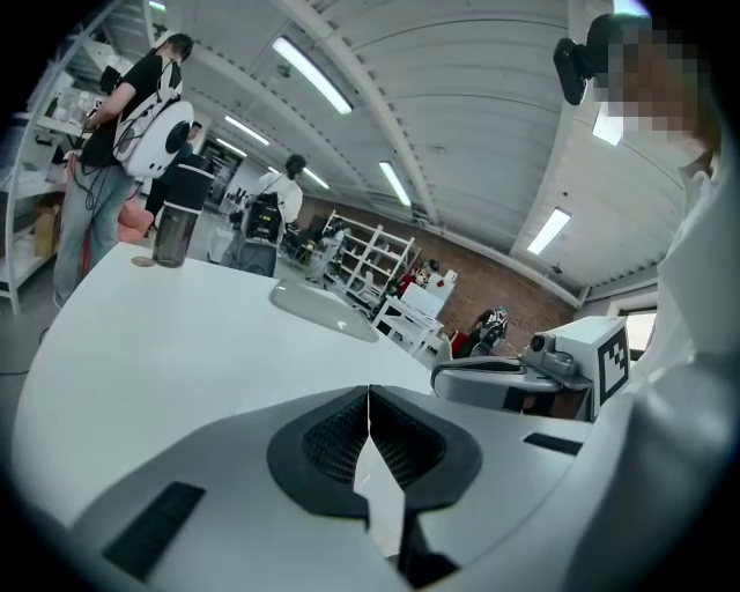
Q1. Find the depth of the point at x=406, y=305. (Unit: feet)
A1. 6.3 ft

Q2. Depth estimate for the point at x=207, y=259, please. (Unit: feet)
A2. 6.3 ft

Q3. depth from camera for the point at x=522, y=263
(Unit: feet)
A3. 9.8 ft

